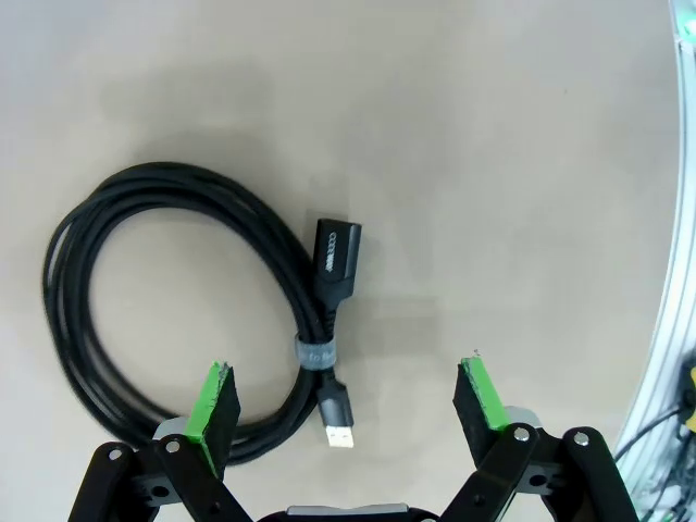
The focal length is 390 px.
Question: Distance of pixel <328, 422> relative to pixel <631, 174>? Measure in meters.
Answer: About 0.194 m.

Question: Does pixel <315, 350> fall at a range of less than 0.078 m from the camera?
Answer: no

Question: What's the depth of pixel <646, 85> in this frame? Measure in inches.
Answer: 5.9 in.

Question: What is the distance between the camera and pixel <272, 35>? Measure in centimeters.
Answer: Roughly 15.0 cm from the viewpoint.

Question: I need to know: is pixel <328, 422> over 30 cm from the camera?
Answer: no

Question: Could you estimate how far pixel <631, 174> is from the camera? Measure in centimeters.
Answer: Roughly 16.2 cm from the viewpoint.

